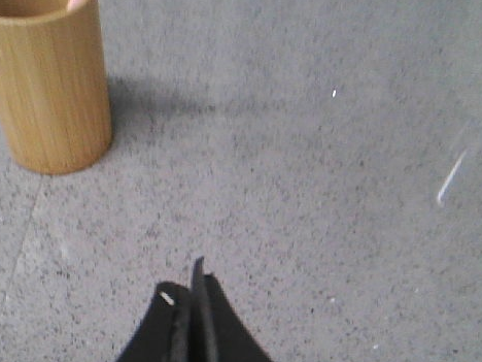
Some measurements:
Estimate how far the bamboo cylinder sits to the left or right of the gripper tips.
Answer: Looks like 8.7 centimeters left.
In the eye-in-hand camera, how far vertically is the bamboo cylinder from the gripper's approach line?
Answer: Shift 3.8 centimeters up to line up.
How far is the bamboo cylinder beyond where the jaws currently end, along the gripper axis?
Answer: About 20.2 centimeters, forward only.
